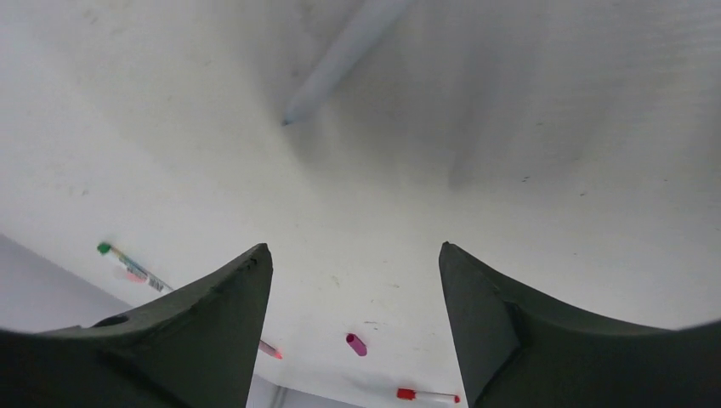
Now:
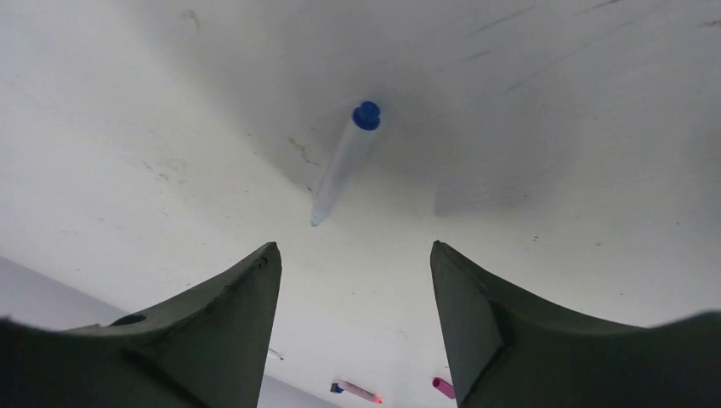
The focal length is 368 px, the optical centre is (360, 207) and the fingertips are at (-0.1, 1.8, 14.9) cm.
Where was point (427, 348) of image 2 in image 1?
[353, 299]
